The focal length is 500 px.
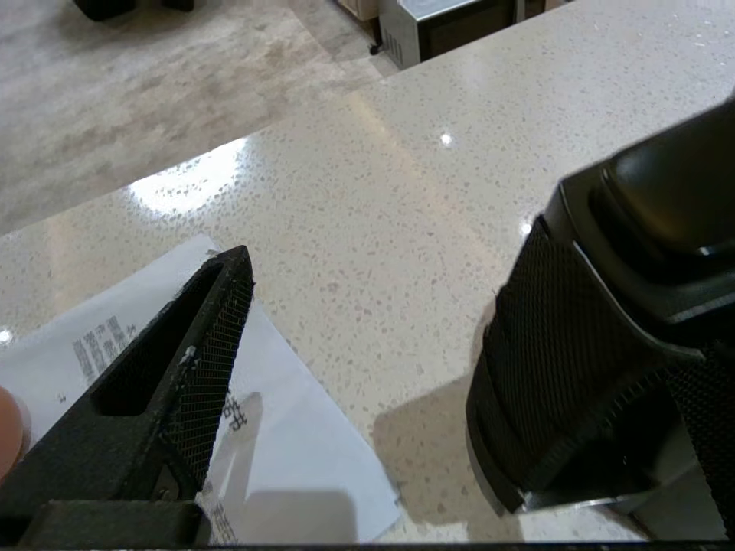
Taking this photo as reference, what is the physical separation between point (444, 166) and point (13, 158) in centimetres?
207.5

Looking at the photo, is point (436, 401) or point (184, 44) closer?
point (436, 401)

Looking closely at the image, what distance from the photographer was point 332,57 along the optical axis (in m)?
1.970

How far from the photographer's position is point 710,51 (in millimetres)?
347

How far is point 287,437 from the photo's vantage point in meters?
0.234

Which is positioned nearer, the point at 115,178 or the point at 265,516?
the point at 265,516

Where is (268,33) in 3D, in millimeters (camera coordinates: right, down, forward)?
(-419, -1035, 2160)

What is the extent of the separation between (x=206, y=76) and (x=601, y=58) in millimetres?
1959

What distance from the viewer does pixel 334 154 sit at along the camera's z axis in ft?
1.159

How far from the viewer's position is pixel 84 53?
2.268m

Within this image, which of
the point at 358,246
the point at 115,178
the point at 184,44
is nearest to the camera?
the point at 358,246

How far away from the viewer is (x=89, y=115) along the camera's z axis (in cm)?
198.1

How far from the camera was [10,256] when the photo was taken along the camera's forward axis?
1.145 feet

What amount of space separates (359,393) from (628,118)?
0.256 metres

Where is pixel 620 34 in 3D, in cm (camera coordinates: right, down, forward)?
(19.9, -19.0, 37.9)

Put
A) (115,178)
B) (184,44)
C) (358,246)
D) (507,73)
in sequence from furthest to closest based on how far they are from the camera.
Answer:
(184,44) → (115,178) → (507,73) → (358,246)

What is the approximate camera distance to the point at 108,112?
77.90 inches

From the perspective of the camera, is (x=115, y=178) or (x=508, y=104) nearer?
(x=508, y=104)

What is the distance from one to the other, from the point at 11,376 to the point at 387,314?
21.0 cm

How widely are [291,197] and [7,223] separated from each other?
1.729m

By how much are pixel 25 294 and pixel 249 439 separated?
0.628 ft

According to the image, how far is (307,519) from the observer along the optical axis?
0.211 meters

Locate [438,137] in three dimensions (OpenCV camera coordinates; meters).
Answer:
(0.050, -0.096, 0.346)
